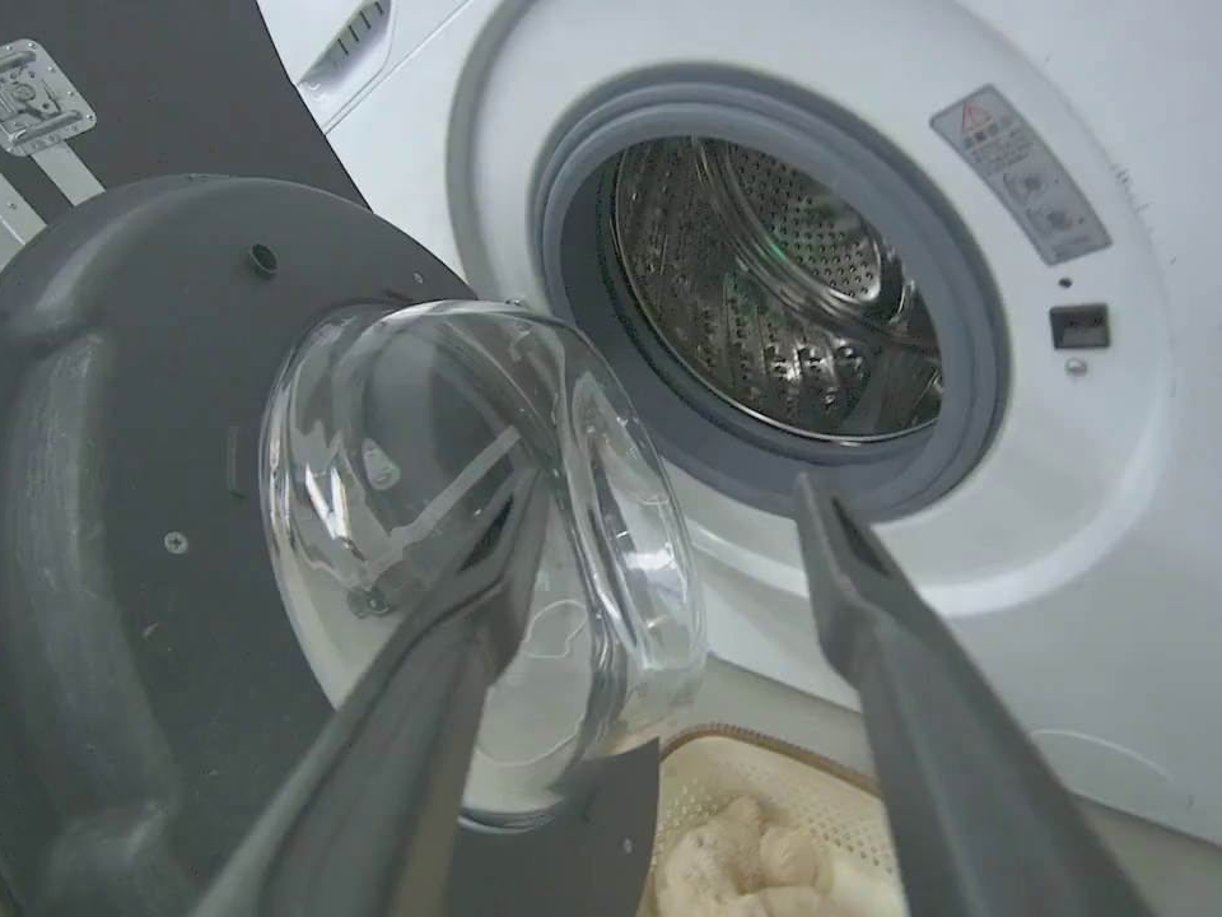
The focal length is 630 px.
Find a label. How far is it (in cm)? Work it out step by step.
Location: (993, 138)
Endpoints: (961, 101), (1087, 253)
Span in pixels = √((1087 - 961)² + (253 - 101)²) = 197 px
Physical span ≈ 8.1 cm
Distance from the camera = focal length · physical span / span in pixels = 630 · 8.1 / 197 = 25.9 cm
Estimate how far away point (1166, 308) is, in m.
0.24
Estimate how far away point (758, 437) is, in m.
0.56
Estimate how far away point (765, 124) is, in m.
0.29
